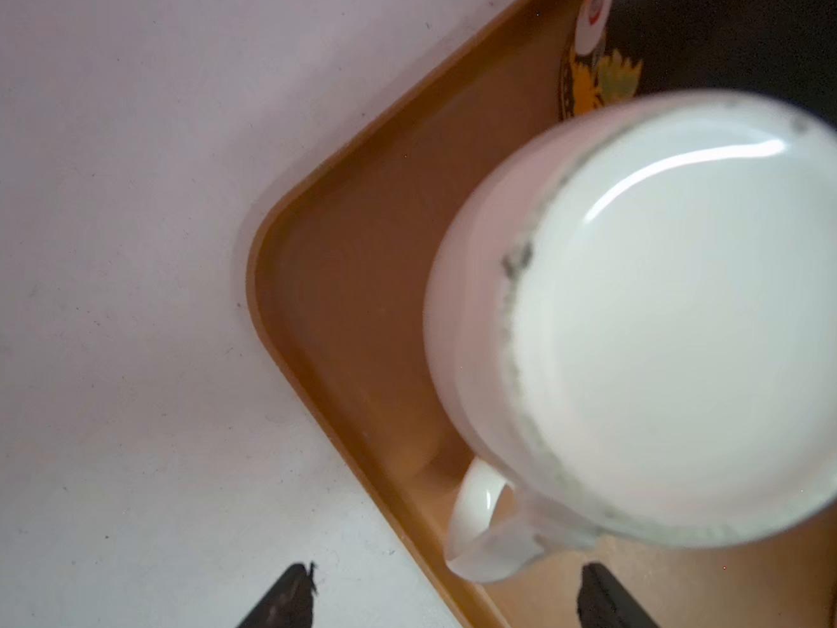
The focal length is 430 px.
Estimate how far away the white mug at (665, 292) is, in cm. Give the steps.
True size ~ 5.5 cm
Endpoints: (636, 100), (704, 548)
Apparent size = sqrt((704 - 636)**2 + (548 - 100)**2) = 453 px
Depth = focal length * true size / apparent size = 430 * 5.5 / 453 = 5.2 cm
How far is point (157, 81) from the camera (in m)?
0.155
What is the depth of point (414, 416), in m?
0.159
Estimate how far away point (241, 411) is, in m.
0.163
